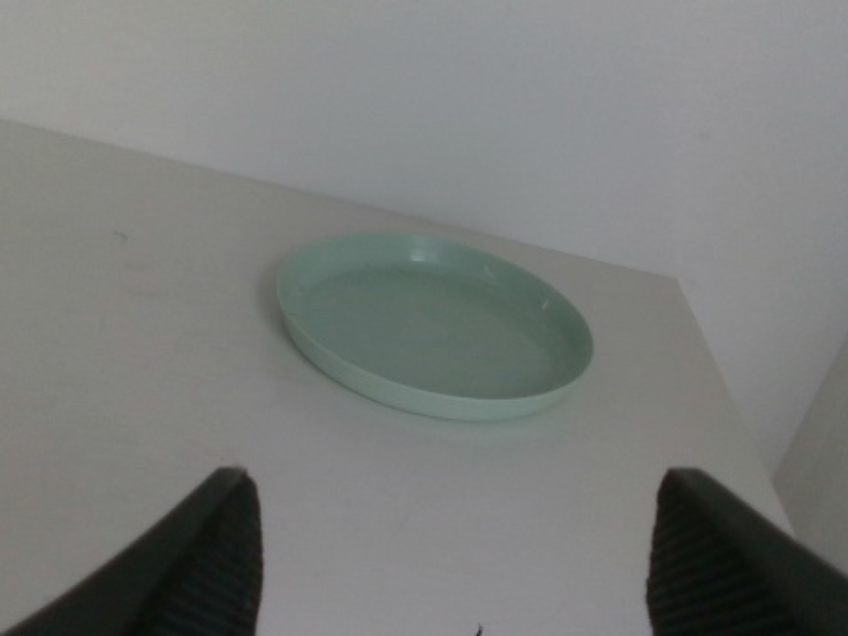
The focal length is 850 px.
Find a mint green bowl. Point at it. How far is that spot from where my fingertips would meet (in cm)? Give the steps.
Where the fingertips would meet: at (458, 531), depth ≈ 11.9 cm
Mint green bowl: at (434, 327), depth ≈ 50.8 cm
Ahead = object depth − fingertip depth = 50.8 − 11.9 = 38.9 cm
Right of the fingertips ≈ 1.0 cm
Down from the fingertips ≈ -1.7 cm
Distance = √(ahead² + right² + down²) = √(38.9² + 1.0² + (-1.7)²) = 38.9 cm
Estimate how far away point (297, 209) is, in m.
0.623
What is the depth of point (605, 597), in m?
0.339
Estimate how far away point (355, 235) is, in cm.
55.3
